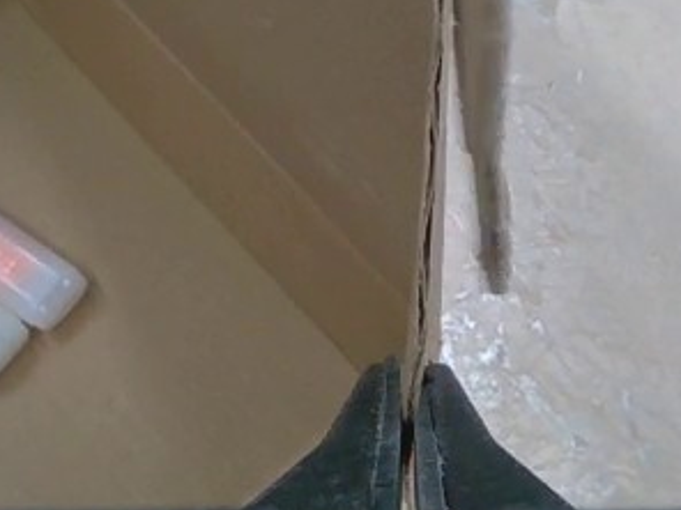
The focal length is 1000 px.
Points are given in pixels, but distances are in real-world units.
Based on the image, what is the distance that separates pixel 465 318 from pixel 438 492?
25.3 cm

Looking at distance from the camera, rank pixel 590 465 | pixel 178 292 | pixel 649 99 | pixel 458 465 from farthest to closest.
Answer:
1. pixel 649 99
2. pixel 178 292
3. pixel 590 465
4. pixel 458 465

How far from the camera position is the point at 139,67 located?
1.059 ft

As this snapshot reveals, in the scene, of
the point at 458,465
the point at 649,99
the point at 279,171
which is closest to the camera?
the point at 458,465

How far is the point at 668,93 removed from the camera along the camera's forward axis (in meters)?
0.387

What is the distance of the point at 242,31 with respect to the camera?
226 mm

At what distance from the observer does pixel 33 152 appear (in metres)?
0.374

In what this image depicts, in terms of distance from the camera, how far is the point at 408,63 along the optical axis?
0.168m

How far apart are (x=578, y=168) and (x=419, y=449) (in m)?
0.278

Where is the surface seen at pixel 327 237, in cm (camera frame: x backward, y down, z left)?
(-27.5, -0.5, 0.3)

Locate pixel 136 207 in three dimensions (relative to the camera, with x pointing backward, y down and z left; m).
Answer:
(-0.363, -0.017, 0.072)

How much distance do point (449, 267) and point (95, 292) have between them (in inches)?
4.81

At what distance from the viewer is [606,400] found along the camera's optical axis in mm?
334

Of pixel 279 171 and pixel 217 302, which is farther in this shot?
pixel 217 302

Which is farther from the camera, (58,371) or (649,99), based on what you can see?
(649,99)

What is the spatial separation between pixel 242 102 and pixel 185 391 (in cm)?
11.5

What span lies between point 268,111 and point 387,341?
0.273 ft

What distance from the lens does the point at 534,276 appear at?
1.159 ft

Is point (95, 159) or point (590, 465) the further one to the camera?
point (95, 159)

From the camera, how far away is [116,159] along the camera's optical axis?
372mm

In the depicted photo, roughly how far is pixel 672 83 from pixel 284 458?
210 millimetres

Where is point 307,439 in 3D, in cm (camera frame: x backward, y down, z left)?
(-32.8, 5.9, 1.0)

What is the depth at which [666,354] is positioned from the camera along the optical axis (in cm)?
34.0
